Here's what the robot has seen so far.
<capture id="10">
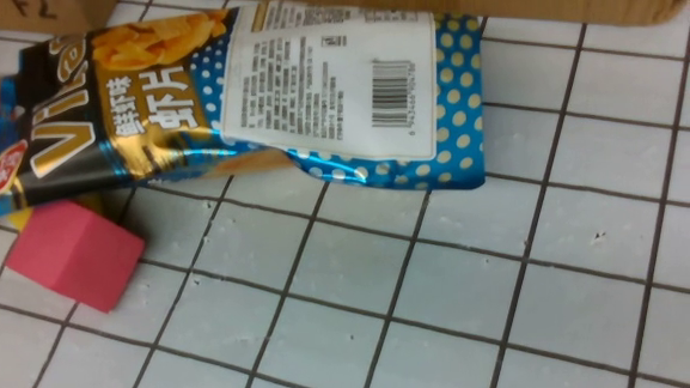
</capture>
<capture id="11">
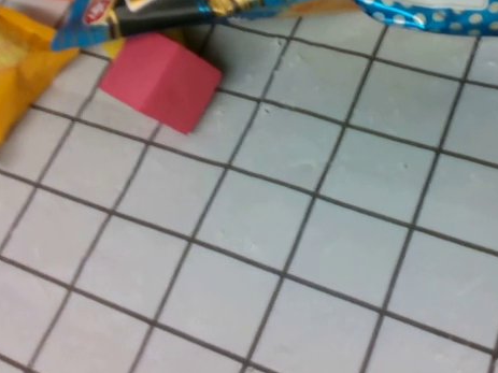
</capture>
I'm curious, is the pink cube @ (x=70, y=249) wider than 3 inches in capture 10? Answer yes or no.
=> no
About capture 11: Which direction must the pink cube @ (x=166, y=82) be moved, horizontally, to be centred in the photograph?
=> right
